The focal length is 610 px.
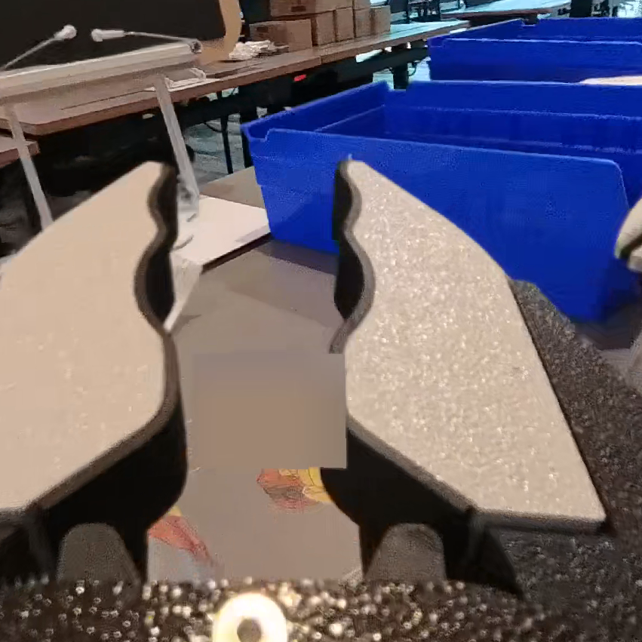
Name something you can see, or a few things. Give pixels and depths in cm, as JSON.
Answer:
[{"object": "white stand", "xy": [82, 72], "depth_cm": 44.9}]

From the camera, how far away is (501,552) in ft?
0.215

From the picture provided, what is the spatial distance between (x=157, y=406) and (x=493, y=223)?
34.0 cm

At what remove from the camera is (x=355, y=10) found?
8.987 feet

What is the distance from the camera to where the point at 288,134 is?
1.454 feet

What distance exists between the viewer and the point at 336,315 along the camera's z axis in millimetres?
402

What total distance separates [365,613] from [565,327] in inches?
2.03

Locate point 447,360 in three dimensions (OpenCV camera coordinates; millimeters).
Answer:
(16, 4, 83)

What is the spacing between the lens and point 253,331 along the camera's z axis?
1.285ft

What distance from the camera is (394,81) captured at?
277.8 cm

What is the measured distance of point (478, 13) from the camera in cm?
371.0

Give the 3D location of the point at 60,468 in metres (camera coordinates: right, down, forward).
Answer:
(-0.028, 0.015, 0.067)

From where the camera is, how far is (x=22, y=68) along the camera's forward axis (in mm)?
433
